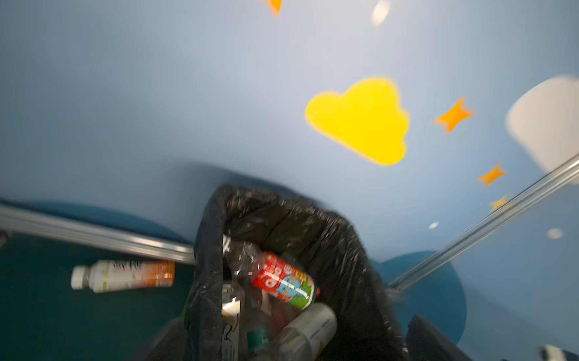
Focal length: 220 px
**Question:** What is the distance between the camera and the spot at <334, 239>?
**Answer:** I'd say 44.9 cm.

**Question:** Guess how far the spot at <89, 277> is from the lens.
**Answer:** Its depth is about 45.8 cm.

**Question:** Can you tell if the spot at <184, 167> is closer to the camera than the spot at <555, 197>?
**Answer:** Yep

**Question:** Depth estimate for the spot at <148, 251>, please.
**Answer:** Roughly 52.0 cm.

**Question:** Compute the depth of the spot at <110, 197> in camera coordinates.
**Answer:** It's 47.0 cm away.

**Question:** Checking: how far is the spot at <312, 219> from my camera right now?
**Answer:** 42.0 cm, roughly.

